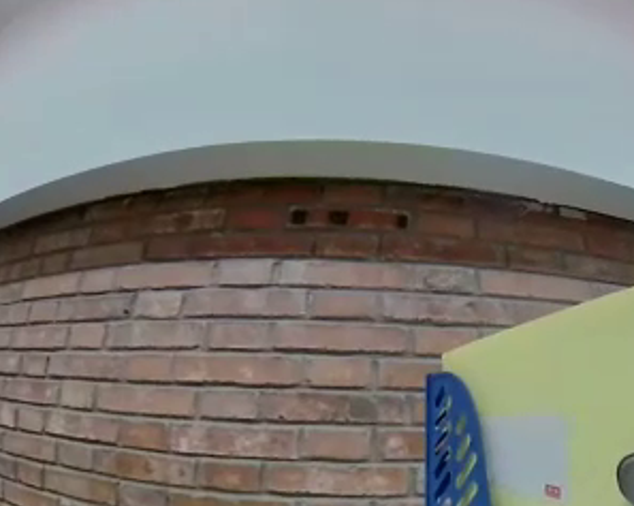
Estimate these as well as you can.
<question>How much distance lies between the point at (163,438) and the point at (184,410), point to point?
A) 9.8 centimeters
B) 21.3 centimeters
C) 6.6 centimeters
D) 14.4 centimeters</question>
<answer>C)</answer>
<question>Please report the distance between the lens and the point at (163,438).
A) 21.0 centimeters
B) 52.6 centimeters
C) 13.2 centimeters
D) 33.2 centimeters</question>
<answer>B)</answer>
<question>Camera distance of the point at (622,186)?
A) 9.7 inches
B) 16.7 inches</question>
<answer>B)</answer>
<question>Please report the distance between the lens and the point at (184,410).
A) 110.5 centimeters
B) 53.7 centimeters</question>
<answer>B)</answer>
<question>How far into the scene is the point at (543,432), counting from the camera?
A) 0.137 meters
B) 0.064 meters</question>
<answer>A)</answer>
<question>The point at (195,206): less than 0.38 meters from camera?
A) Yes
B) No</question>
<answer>B)</answer>
